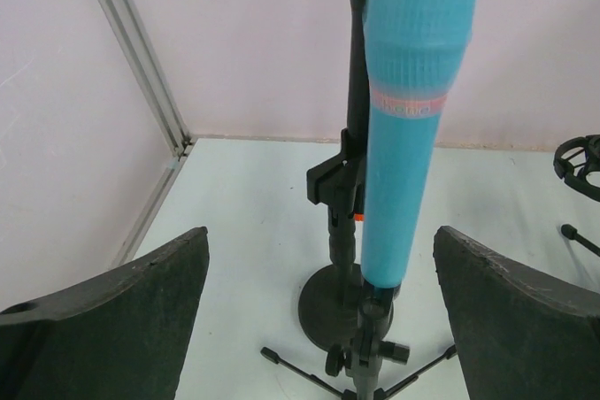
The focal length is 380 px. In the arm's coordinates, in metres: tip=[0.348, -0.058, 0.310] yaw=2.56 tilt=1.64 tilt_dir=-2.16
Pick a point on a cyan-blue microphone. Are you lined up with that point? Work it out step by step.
Cyan-blue microphone: at (408, 153)
Where the gripper would land if lowered vertically: below the picture
Error right in the picture ~ 0.044 m
Error up in the picture ~ 0.057 m
Picture right, in the arm's axes = (cos(yaw), sin(yaw)) = (cos(2.56), sin(2.56)) = (-0.836, 0.549)
Picture up, in the arm's axes = (-sin(yaw), cos(yaw)) = (-0.549, -0.836)
Move = error right * picture right + error up * picture up = 0.044 * (-0.836, 0.549) + 0.057 * (-0.549, -0.836) = (-0.068, -0.023) m
New position = tip + move = (0.348, -0.058) + (-0.068, -0.023) = (0.280, -0.081) m
Length of the move = sqrt((-0.068)**2 + (-0.023)**2) = 0.072 m
Lined up (within 0.02 m)? 0.072 >= 0.02, so no
